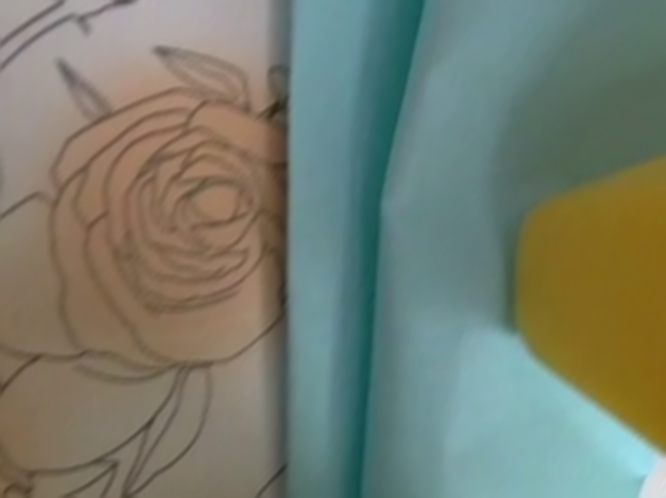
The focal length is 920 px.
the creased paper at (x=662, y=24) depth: 9.5 centimeters
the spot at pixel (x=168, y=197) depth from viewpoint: 8.7 centimeters
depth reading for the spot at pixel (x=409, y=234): 9.3 centimeters
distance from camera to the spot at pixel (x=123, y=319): 8.5 centimeters
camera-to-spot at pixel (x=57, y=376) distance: 8.2 centimeters
